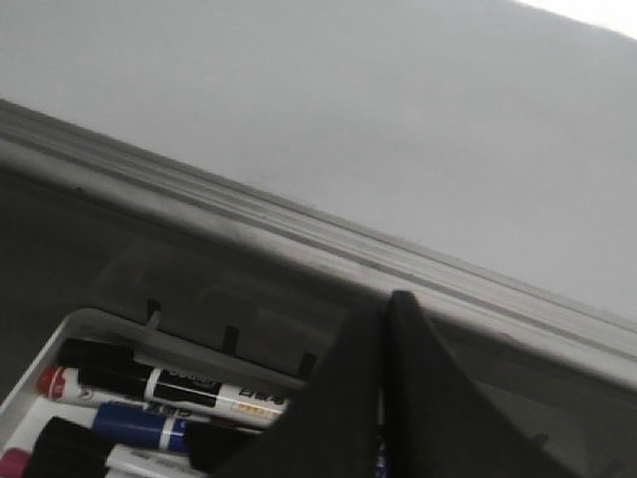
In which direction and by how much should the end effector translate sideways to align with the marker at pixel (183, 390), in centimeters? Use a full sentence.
Measured sideways from the fingers, the position of the marker at pixel (183, 390) is 9.6 cm to the left.
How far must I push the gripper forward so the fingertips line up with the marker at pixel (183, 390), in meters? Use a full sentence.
Along the tool axis, the marker at pixel (183, 390) sits beyond the tool tip by 0.130 m.
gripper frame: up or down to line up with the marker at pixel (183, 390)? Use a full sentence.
To aim directly at the marker at pixel (183, 390), the end effector must shift, in its own frame, down.
